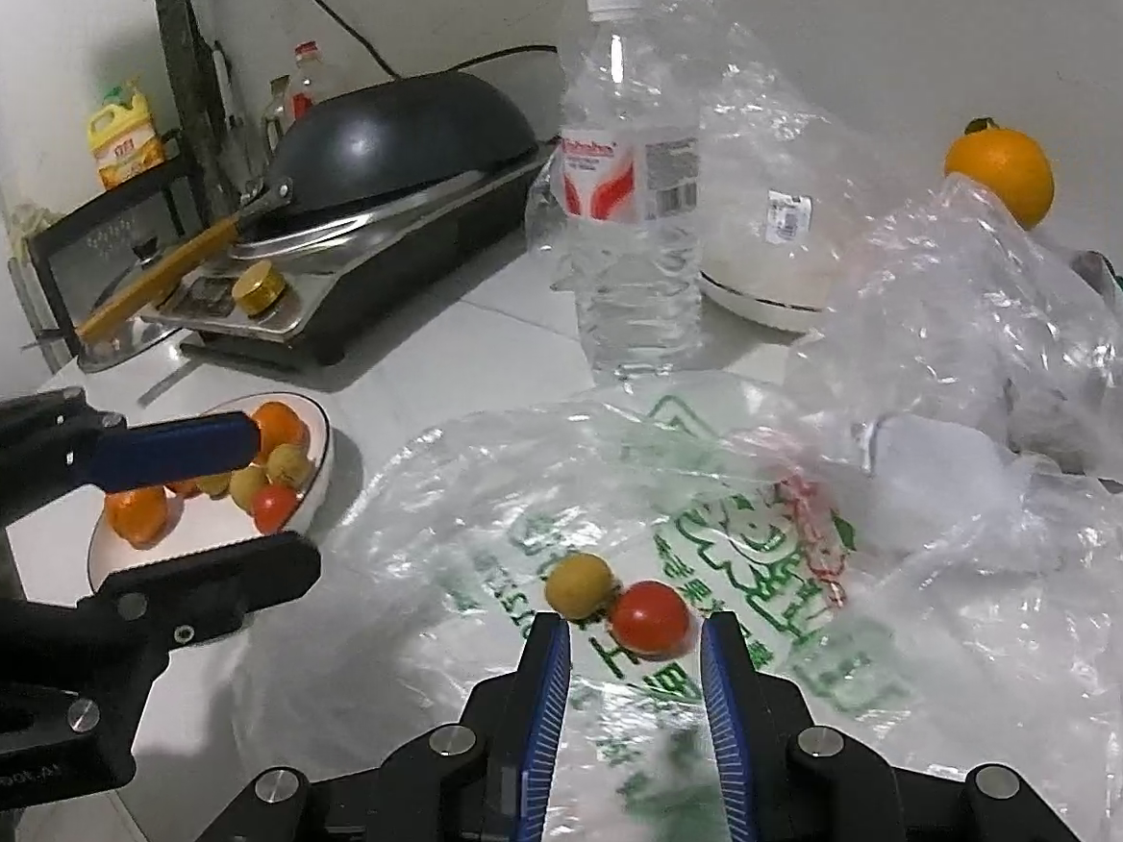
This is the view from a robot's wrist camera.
- closer one? the white dish near <207, 523> / the small yellow fruit near <581, 583>
Answer in a sentence.
- Of the white dish near <207, 523> and the small yellow fruit near <581, 583>, the shallower in depth is the small yellow fruit.
- the red cherry tomato near <650, 618> how wide
Roughly is fine. Answer in a sentence.
- The breadth of the red cherry tomato near <650, 618> is about 0.03 meters.
- Estimate the distance between the camera and the red cherry tomato near <650, 618>. Roughly is fine. Answer in a sentence.
- The estimated depth of the red cherry tomato near <650, 618> from the camera is 0.21 meters.
- So how far is the red cherry tomato near <650, 618> from the small yellow fruit near <581, 583>? Roughly is fine. Answer in a sentence.
- distance from the red cherry tomato near <650, 618> to the small yellow fruit near <581, 583> is roughly 0.03 meters
